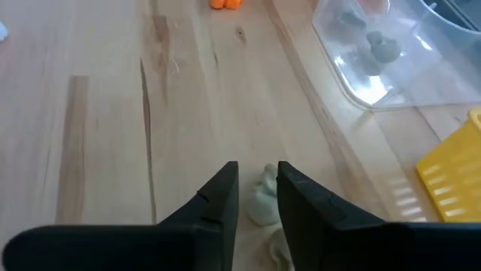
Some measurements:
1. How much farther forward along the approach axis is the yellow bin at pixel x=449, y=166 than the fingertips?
~4 centimeters
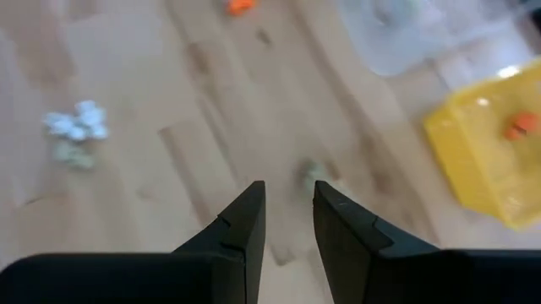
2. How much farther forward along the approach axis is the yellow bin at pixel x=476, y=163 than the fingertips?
~10 centimeters
